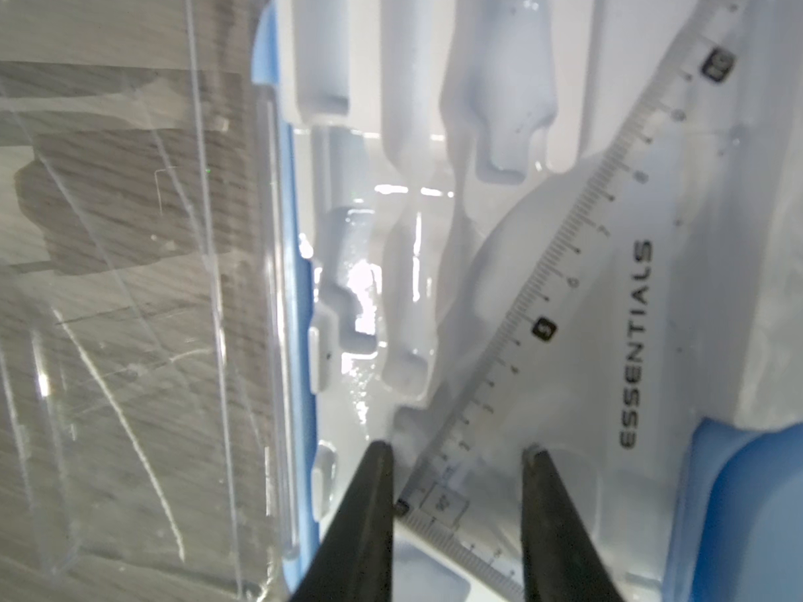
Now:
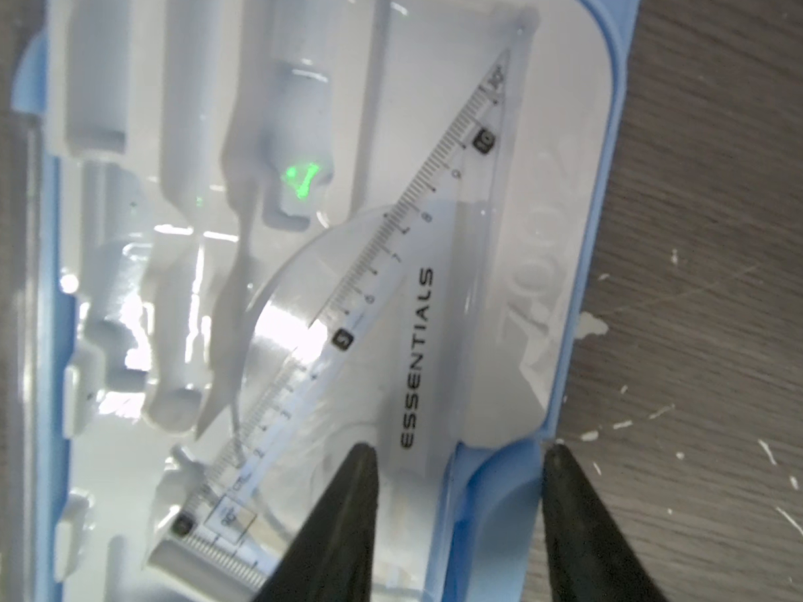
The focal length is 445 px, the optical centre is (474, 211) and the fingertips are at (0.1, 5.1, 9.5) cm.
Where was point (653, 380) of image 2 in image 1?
out of view
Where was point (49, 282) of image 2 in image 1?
[291, 247]
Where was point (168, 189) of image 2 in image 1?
[388, 146]
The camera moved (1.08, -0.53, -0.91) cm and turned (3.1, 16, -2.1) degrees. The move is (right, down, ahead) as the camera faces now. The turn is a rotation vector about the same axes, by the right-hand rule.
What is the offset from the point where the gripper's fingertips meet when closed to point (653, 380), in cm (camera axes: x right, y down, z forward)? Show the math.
In image 1: out of view, so can't triangulate
Depth by eye ≈ 11.3 cm
Right of the camera ≈ 4.5 cm
Down from the camera ≈ 4.0 cm
Offset = (right, down, depth) - fingertips = (4.5, 4.0, 11.3) - (0.1, 5.1, 9.5) = (4.4, -1.1, 1.8) cm
Between the fingers? no
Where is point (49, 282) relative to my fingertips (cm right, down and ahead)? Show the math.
In image 1: (291, 247)
Lens distortion: small, but non-square pixels can throw off triangulation
Depth by eye ≈ 8.8 cm
Right of the camera = (x - centre x) * depth / focal length = (49 - 474) * 8.8 / 445 = -8.4 cm
Down from the camera = (y - centre y) * depth / focal length = (282 - 211) * 8.8 / 445 = 1.4 cm
Offset = (right, down, depth) - fingertips = (-8.4, 1.4, 8.8) - (0.1, 5.1, 9.5) = (-8.5, -3.7, -0.7) cm
Between the fingers? no
